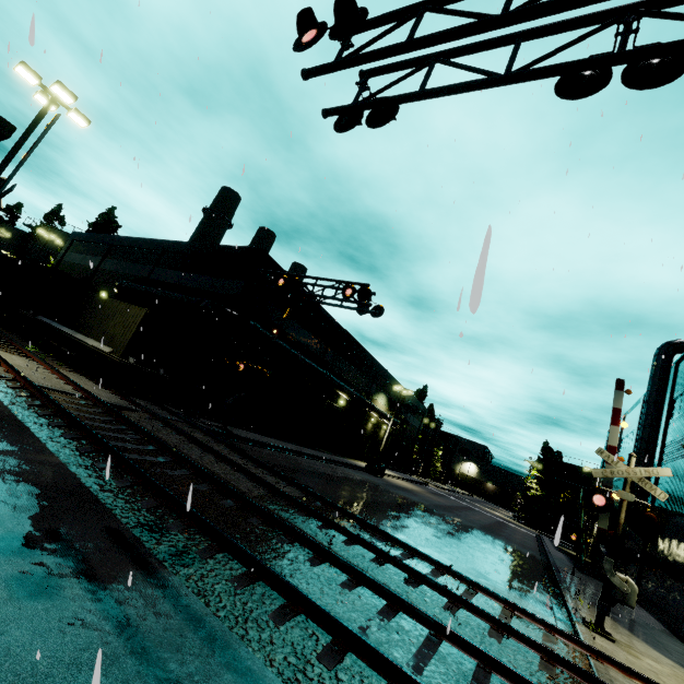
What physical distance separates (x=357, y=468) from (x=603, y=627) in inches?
919

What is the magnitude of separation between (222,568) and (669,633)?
64.9 feet

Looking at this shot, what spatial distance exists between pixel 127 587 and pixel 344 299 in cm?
1302

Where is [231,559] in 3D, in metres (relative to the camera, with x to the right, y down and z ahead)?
(-1.72, 3.39, 5.41)

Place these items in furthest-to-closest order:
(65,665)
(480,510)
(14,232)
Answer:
(14,232) → (480,510) → (65,665)

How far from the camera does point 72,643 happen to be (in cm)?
313

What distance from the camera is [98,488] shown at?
6.19 m

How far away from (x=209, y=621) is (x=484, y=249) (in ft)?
17.0

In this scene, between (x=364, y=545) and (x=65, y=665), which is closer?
(x=65, y=665)

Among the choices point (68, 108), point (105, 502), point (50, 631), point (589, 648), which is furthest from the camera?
point (68, 108)

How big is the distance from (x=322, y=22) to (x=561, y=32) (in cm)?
379

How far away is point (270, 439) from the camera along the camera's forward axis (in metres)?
23.6

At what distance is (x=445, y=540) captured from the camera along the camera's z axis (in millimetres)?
15615

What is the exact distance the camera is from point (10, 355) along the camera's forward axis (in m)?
14.2

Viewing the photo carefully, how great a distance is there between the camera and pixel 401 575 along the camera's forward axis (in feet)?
26.5

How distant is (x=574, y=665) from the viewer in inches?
248

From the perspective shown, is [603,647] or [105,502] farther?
[603,647]

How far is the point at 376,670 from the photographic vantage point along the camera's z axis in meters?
4.09

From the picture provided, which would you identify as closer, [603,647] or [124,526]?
[124,526]

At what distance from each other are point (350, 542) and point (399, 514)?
9.65m

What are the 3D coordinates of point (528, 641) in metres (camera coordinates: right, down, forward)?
(3.56, 5.74, 6.72)

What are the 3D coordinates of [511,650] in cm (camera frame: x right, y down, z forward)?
(312, 569, 646)

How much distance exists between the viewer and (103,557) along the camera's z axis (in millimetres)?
4483
